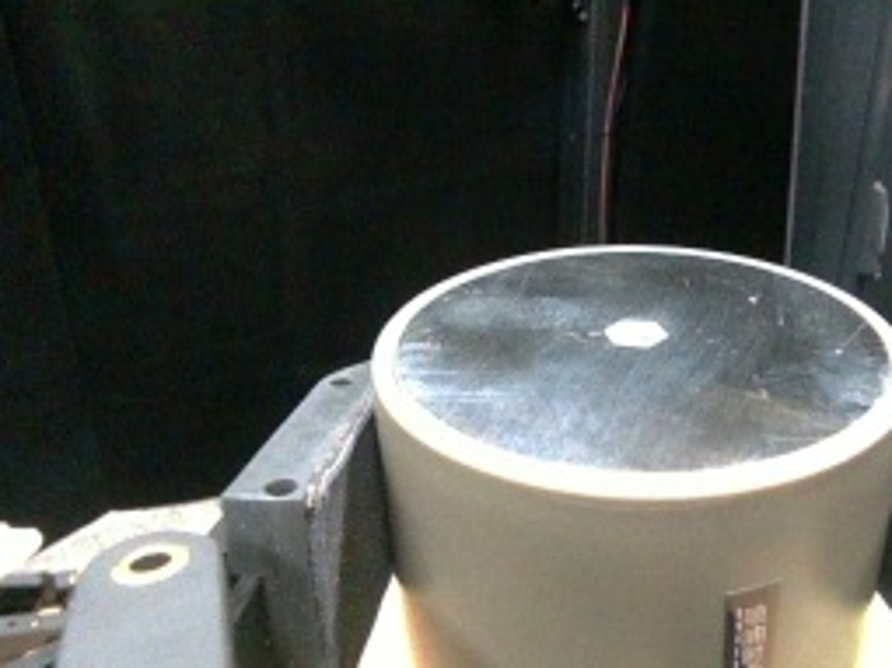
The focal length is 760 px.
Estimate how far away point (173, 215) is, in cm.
119.9
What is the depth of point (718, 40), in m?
1.412
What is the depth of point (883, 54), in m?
1.374
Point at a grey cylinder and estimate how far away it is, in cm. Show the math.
Location: (645, 396)
Opposite edges: (393, 514), (886, 514)
Size in the image = 886 - 393 = 493 px
Physical size ≈ 5.1 cm
Distance = focal length · physical size / size in the image = 760 · 5.1 / 493 = 7.9 cm
